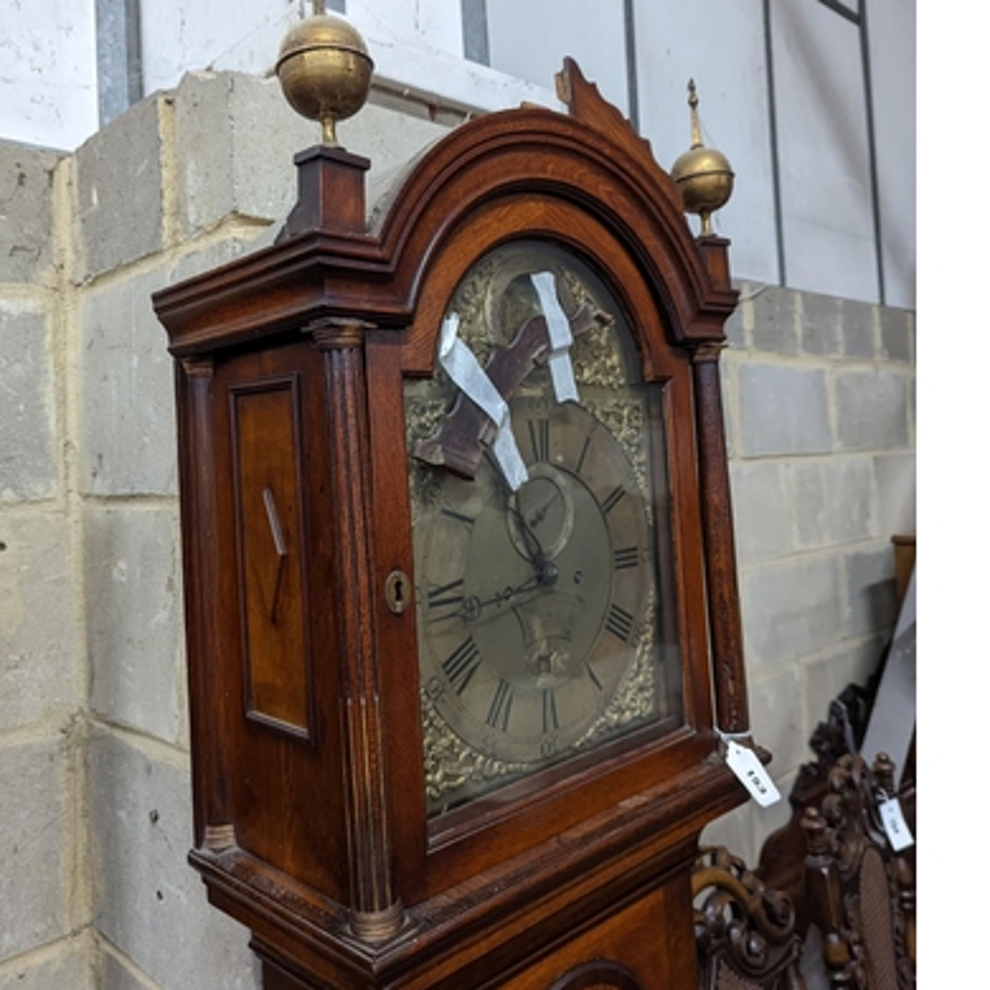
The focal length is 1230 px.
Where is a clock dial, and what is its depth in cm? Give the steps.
Location: (534, 529)
Edge pixels: (524, 778), (544, 244)
Span in pixels = √((544 − 524)² + (778 − 244)²) = 534 px
Real span ≈ 43.0 cm
Depth = focal length × real span / span in pixels = 1230 × 43.0 / 534 = 99.0 cm
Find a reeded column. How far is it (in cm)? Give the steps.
Location: (359, 633)
Edge pixels: (338, 318), (374, 937)
Span in pixels = √((374 − 338)² + (937 − 318)²) = 620 px
Real span ≈ 42.9 cm
Depth = focal length × real span / span in pixels = 1230 × 42.9 / 620 = 85.1 cm
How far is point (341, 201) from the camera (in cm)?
86.4
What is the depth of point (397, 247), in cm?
87.4
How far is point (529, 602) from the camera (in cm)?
98.4
